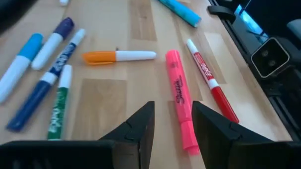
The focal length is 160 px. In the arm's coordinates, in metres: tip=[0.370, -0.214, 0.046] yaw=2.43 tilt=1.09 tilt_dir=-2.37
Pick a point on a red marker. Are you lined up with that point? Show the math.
Red marker: pixel (210, 84)
Spot straight below the gripper: (160, 140)
Error right in the image ≈ 0.061 m
Error up in the image ≈ 0.069 m
Image right, in the arm's axes = (cos(yaw), sin(yaw)) = (cos(2.43), sin(2.43)) = (-0.757, 0.653)
Image up, in the arm's axes = (-sin(yaw), cos(yaw)) = (-0.653, -0.757)
Move = error right × image right + error up × image up = 0.061 × (-0.757, 0.653) + 0.069 × (-0.653, -0.757) = (-0.091, -0.012) m
Goal = tip + move = (0.370, -0.214) + (-0.091, -0.012) = (0.279, -0.226) m
Distance to move = √((-0.091)² + (-0.012)²) = 0.092 m
Lined up (within 0.02 m)? 0.092 ≥ 0.02, so no
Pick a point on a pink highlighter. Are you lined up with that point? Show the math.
Pink highlighter: pixel (179, 97)
Spot straight below the gripper: (160, 140)
Error right in the image ≈ 0.018 m
Error up in the image ≈ 0.039 m
Image right, in the arm's axes = (cos(yaw), sin(yaw)) = (cos(2.43), sin(2.43)) = (-0.757, 0.653)
Image up, in the arm's axes = (-sin(yaw), cos(yaw)) = (-0.653, -0.757)
Move = error right × image right + error up × image up = 0.018 × (-0.757, 0.653) + 0.039 × (-0.653, -0.757) = (-0.039, -0.018) m
Goal = tip + move = (0.370, -0.214) + (-0.039, -0.018) = (0.331, -0.232) m
Distance to move = √((-0.039)² + (-0.018)²) = 0.043 m
Lined up (within 0.02 m)? 0.043 ≥ 0.02, so no
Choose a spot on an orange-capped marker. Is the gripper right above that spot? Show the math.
Orange-capped marker: pixel (119, 56)
Spot straight below the gripper: (160, 140)
Error right in the image ≈ -0.053 m
Error up in the image ≈ 0.089 m
Image right, in the arm's axes = (cos(yaw), sin(yaw)) = (cos(2.43), sin(2.43)) = (-0.757, 0.653)
Image up, in the arm's axes = (-sin(yaw), cos(yaw)) = (-0.653, -0.757)
Move = error right × image right + error up × image up = -0.053 × (-0.757, 0.653) + 0.089 × (-0.653, -0.757) = (-0.018, -0.102) m
Goal = tip + move = (0.370, -0.214) + (-0.018, -0.102) = (0.352, -0.316) m
Distance to move = √((-0.018)² + (-0.102)²) = 0.104 m
Lined up (within 0.02 m)? 0.104 ≥ 0.02, so no
